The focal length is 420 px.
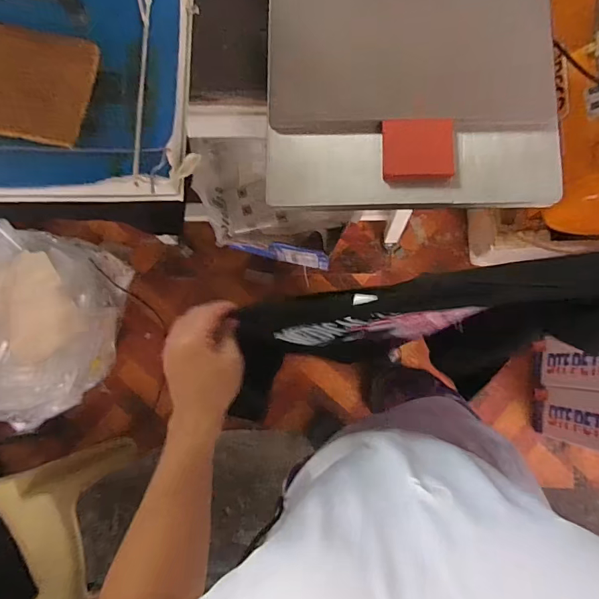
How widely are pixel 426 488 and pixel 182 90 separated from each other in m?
0.562

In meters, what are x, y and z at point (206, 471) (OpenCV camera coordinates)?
(-0.097, 0.182, 0.442)

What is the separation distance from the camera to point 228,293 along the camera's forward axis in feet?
5.507

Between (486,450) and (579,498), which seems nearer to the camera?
(486,450)

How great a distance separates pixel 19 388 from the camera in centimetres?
120.3

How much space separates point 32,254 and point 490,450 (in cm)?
119.1

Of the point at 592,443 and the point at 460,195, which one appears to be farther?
the point at 592,443

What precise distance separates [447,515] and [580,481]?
1451 mm

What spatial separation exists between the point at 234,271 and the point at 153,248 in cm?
30.5

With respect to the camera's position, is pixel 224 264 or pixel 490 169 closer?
pixel 490 169

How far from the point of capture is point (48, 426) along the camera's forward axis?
60.22 inches

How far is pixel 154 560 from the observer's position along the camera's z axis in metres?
0.395

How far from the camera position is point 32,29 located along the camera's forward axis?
591 millimetres

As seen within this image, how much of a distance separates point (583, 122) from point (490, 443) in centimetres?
87.3

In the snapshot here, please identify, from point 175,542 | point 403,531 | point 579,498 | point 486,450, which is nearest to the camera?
point 403,531

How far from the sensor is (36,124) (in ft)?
1.825

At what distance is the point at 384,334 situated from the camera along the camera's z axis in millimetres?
696

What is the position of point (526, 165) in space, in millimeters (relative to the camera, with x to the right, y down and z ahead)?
(316, -184, 579)

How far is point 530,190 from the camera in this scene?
575mm

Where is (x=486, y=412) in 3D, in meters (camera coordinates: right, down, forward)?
(0.638, 0.384, 1.389)

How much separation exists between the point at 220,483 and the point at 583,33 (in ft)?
5.516

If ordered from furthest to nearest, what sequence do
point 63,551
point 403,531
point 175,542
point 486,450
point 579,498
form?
1. point 579,498
2. point 63,551
3. point 486,450
4. point 175,542
5. point 403,531

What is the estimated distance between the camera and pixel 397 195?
1.946 feet
